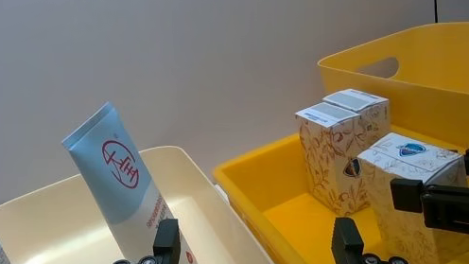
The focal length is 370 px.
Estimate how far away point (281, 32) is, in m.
0.485
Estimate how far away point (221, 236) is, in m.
0.358
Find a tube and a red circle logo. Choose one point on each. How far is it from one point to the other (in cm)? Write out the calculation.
Tube: pixel (100, 147), depth ≈ 24.5 cm
Red circle logo: pixel (119, 159), depth ≈ 26.2 cm
Gap across the image ≈ 1.1 cm
Depth gap = 26.2 − 24.5 = 1.7 cm
Straight-line distance = √(gap across the image² + depth gap²) = √(1.1² + 1.7²) = 2.0 cm
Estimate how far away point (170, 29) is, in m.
0.436
